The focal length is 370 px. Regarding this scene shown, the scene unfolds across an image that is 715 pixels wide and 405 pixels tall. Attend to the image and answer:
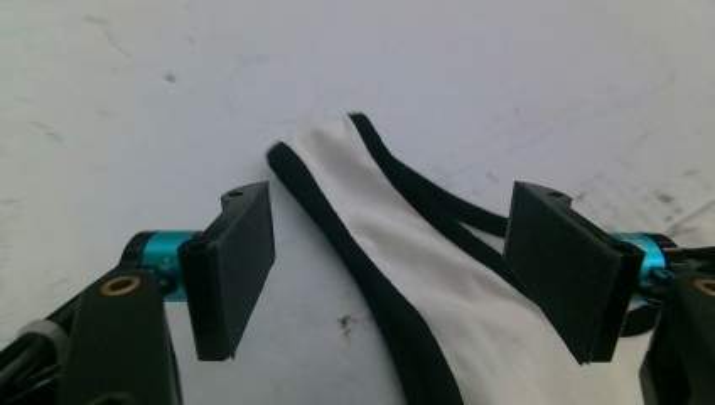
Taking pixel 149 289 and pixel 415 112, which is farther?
pixel 415 112

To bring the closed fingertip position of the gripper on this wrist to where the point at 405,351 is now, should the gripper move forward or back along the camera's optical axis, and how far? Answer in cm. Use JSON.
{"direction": "forward", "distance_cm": 2.0}

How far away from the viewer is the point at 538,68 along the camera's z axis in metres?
0.238

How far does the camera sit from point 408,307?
14.0 centimetres

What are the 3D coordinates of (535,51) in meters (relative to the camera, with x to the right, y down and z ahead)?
(0.121, -0.103, 0.248)

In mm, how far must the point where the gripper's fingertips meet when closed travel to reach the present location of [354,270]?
41

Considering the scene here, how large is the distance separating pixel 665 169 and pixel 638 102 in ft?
0.182

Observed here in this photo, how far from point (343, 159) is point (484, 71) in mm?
118

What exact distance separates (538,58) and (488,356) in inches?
7.97

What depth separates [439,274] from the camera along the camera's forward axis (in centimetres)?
15.2

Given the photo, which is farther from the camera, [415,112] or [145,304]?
[415,112]

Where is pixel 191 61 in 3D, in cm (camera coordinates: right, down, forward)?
(-9.2, -7.8, 20.1)

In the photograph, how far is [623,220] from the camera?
0.179 meters

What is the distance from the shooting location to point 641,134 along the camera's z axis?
0.709 ft

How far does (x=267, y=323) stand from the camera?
0.133 metres

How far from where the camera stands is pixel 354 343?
13.3 centimetres

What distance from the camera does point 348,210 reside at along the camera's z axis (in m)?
0.163

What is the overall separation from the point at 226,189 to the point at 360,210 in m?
0.059

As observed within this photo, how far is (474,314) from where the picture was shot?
0.474ft

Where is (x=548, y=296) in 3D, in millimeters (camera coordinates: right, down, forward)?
(47, 23, 89)

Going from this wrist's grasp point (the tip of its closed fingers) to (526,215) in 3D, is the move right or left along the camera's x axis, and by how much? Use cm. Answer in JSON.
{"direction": "right", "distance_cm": 3.6}

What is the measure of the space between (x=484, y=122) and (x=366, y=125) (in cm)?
6.8

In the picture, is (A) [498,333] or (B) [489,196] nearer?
(A) [498,333]

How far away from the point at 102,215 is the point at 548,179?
20.6 centimetres

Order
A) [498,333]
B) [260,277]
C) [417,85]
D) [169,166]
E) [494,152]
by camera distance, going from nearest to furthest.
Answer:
[260,277] → [498,333] → [169,166] → [494,152] → [417,85]

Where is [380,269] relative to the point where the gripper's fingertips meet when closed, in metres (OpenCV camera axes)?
(0.000, 0.020, 0.036)

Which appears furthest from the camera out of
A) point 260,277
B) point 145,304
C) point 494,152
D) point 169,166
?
point 494,152
